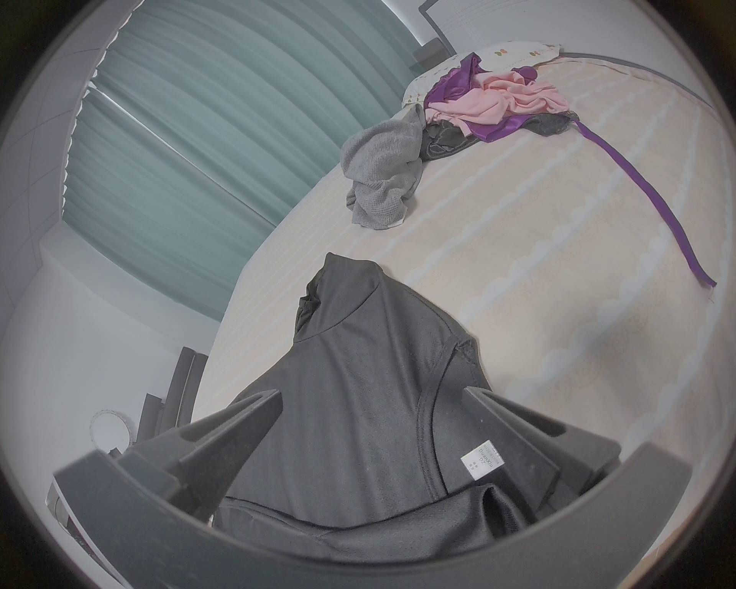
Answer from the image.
Prompt: Between the point at (x=501, y=270) and the point at (x=335, y=345), which is nearer the lens?
a: the point at (x=501, y=270) b: the point at (x=335, y=345)
Response: a

Prompt: What's the depth to the point at (x=492, y=132)?
a: 0.240 meters b: 0.101 meters c: 0.156 meters d: 0.370 meters
Response: a

Prompt: Compute the depth of the point at (x=529, y=206) in camera coordinates.
a: 0.111 meters b: 0.161 meters
Response: b

